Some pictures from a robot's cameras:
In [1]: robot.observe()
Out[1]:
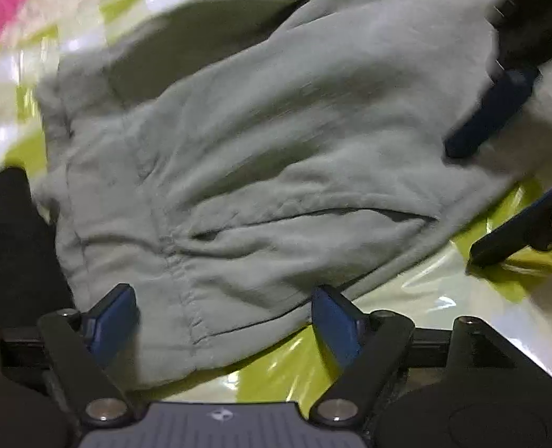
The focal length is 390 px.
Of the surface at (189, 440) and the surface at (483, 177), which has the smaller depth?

the surface at (189, 440)

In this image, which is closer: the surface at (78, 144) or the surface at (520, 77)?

the surface at (520, 77)

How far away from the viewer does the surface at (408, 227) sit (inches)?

~6 in

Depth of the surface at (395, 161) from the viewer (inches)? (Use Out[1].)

~6 in

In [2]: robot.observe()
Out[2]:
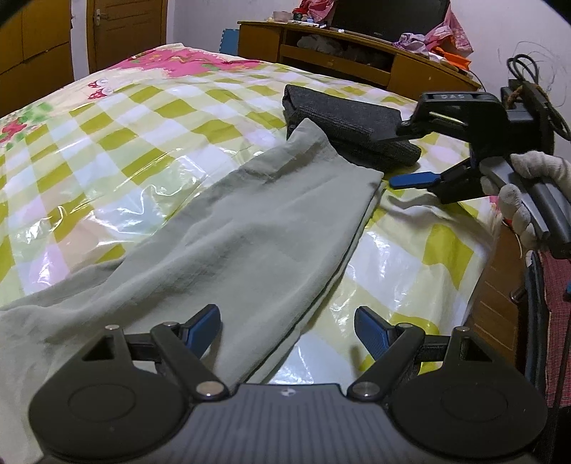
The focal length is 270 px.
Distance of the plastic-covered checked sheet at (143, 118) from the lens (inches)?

~13 in

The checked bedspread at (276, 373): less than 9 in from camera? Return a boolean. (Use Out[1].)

true

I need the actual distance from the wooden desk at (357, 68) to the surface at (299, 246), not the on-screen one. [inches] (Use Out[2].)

~43 in

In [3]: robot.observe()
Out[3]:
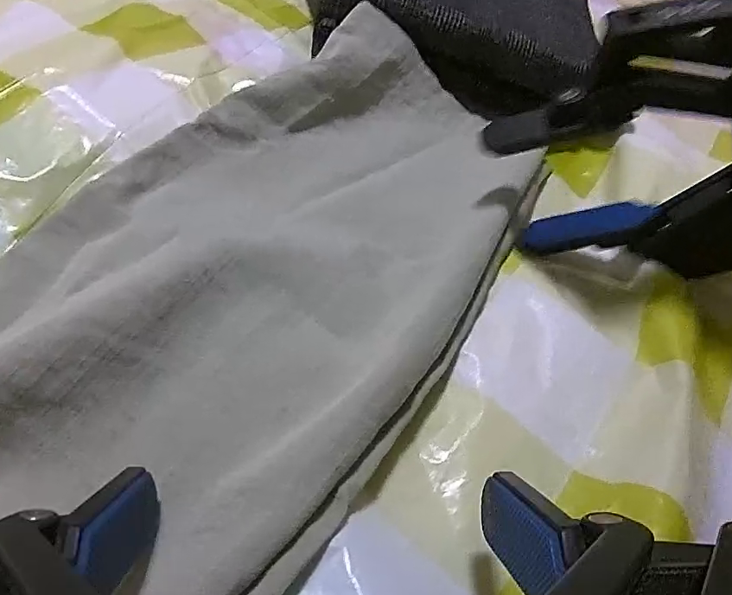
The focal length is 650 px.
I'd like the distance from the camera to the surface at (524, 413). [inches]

~8 in

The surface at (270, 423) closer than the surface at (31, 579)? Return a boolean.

false

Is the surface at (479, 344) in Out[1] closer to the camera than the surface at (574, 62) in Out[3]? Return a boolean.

true

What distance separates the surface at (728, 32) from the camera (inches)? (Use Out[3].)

~7 in

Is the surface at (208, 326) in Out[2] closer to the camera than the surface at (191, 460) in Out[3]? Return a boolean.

true

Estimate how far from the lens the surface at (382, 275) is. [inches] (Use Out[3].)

~9 in

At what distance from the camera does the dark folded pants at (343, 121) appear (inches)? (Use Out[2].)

~12 in

